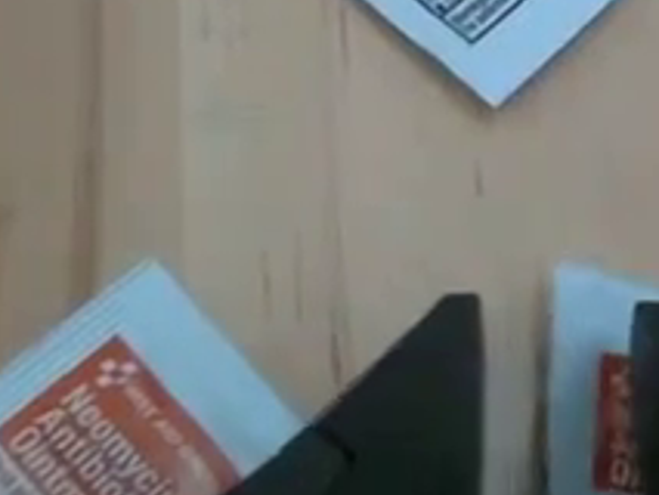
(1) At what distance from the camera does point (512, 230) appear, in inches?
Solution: 4.7 in
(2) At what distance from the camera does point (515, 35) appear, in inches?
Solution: 5.0 in
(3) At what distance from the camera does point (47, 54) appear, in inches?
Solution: 4.7 in
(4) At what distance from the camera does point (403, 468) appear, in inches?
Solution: 2.8 in
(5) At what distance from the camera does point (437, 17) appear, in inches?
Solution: 5.0 in
